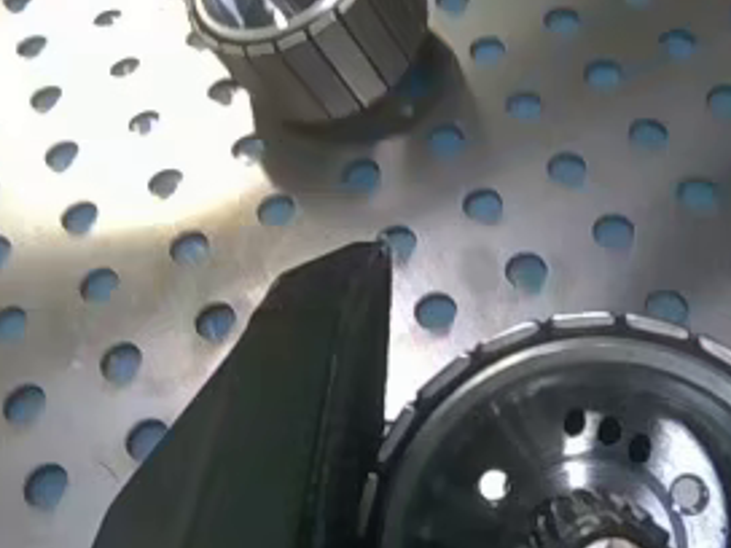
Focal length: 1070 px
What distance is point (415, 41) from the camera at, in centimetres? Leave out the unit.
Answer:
16.9
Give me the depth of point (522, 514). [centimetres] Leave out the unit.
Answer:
8.6
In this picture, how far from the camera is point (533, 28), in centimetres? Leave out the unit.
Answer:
17.8
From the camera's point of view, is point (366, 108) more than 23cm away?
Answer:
No
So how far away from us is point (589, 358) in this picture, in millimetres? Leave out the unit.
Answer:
88
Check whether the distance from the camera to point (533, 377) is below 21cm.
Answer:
Yes
